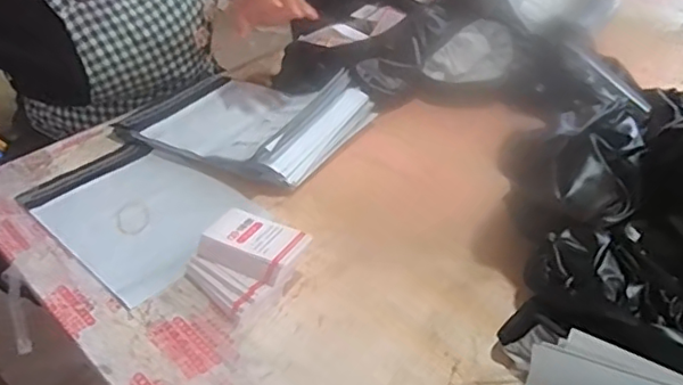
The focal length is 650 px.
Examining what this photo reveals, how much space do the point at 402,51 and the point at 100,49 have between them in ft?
1.56

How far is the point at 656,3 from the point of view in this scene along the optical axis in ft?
3.85

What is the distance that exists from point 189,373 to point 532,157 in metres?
0.39

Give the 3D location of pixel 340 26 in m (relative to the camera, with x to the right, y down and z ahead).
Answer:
(-0.001, -0.261, 1.032)

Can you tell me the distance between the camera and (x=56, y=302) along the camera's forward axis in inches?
27.19

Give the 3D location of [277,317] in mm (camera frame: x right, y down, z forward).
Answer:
(-64, 125, 653)

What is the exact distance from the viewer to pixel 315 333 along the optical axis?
2.074 feet

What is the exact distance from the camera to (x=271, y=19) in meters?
1.15

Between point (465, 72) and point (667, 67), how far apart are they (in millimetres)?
368

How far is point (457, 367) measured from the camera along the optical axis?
1.914 ft

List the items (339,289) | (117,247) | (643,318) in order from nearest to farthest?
1. (643,318)
2. (339,289)
3. (117,247)

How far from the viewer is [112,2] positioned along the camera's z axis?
3.412ft

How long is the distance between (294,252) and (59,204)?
0.36 meters

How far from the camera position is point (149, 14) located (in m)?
1.07

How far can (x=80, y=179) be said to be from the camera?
0.89 m

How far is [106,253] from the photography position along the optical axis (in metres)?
0.75

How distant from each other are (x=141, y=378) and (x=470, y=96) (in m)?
0.62

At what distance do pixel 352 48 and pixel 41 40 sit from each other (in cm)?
51.4

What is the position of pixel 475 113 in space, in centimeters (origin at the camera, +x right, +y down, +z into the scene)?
(19.3, -11.4, 94.5)

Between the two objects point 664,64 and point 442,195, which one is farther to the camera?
point 664,64

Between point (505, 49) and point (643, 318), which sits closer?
point (643, 318)

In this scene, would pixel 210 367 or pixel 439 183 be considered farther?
pixel 439 183

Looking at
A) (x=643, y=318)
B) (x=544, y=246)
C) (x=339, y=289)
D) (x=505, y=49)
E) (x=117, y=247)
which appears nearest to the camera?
(x=643, y=318)
